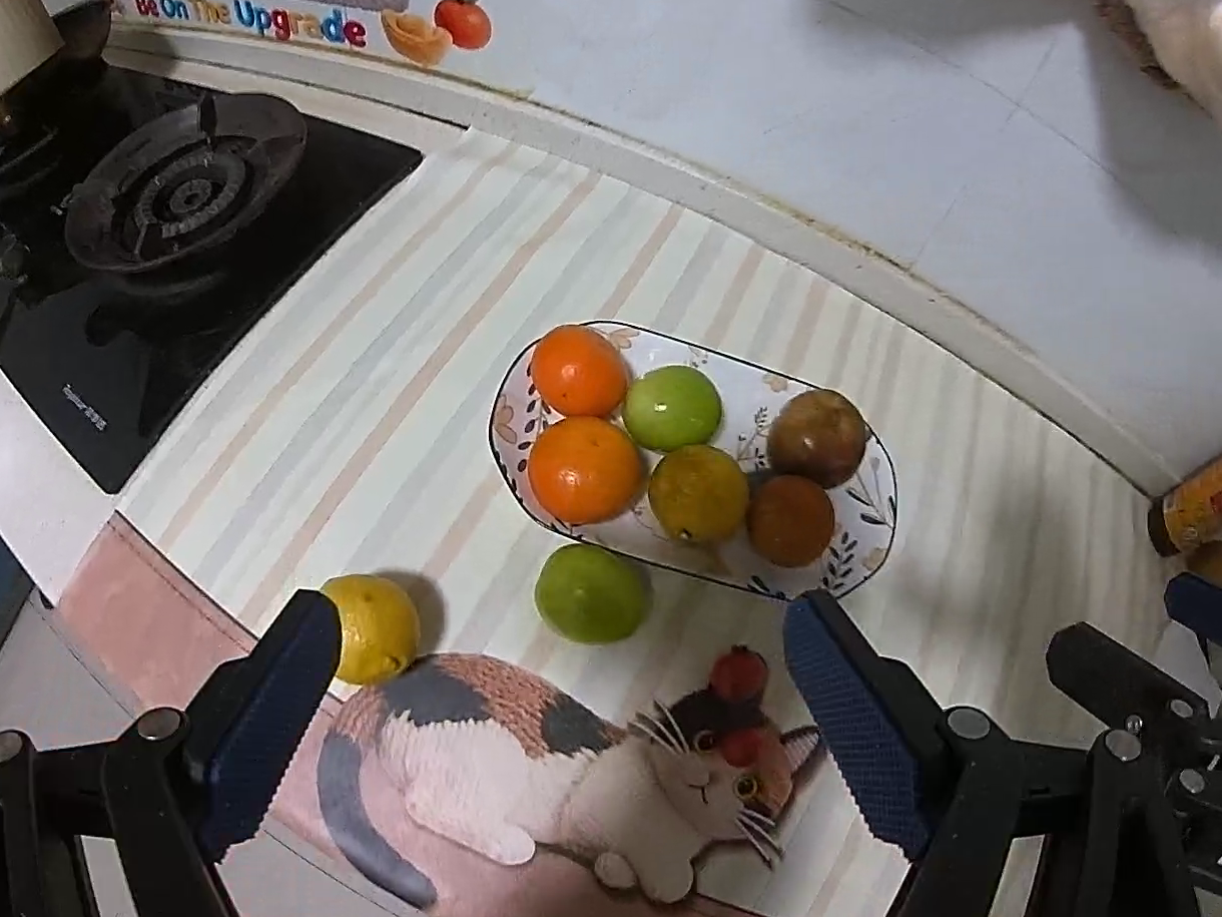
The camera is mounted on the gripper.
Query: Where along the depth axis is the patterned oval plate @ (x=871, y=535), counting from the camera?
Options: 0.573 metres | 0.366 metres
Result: 0.366 metres
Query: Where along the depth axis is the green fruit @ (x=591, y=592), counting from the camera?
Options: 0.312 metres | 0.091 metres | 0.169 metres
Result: 0.312 metres
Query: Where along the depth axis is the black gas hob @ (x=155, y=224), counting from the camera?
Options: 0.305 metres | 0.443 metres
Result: 0.443 metres
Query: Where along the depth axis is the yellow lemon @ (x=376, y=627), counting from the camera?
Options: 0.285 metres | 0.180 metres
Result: 0.285 metres
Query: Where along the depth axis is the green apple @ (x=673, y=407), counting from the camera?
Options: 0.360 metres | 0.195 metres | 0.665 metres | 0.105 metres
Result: 0.360 metres
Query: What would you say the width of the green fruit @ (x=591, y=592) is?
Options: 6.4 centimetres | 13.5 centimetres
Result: 6.4 centimetres
